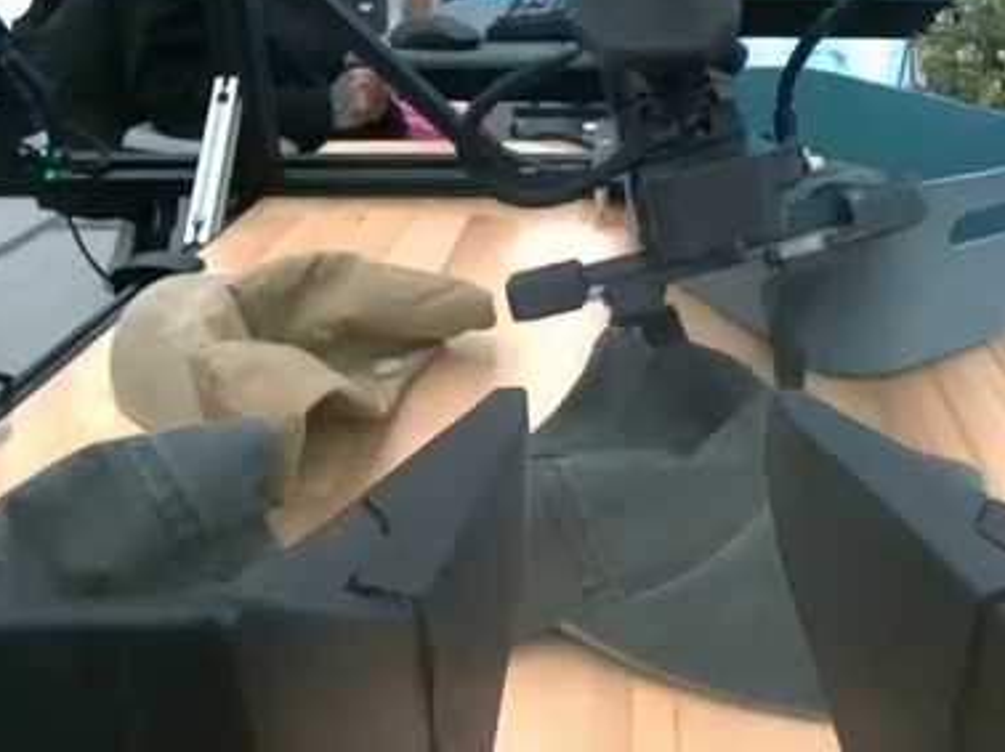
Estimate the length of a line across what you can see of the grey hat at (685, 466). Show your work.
Real size ≈ 13.5 cm
Opposite edges: (670, 679), (694, 348)
Size in pixels = √((694 − 670)² + (679 − 348)²) = 332 px
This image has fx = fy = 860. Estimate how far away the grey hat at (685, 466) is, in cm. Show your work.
Distance = focal length × real size / size in pixels = 860 × 13.5 / 332 = 35.0 cm
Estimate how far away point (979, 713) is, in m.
0.06
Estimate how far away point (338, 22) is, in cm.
73.1
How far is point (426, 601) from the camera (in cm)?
5.7
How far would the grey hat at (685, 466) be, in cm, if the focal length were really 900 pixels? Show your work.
Distance = focal length × real size / size in pixels = 900 × 13.5 / 332 = 36.6 cm
